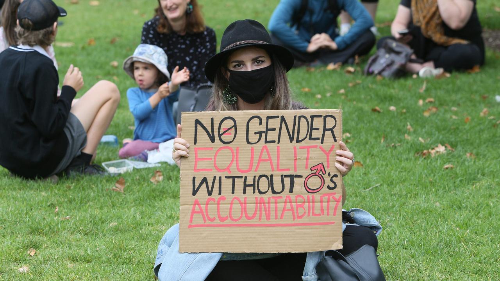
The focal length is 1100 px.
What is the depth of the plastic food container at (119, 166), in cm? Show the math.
Endpoints: (105, 169), (132, 164)
Actual size ~ 26.4 cm
Apparent size = sqrt((132 - 105)**2 + (169 - 164)**2) = 27 px
Depth = focal length * actual size / apparent size = 1100 * 26.4 / 27 = 1075.6 cm
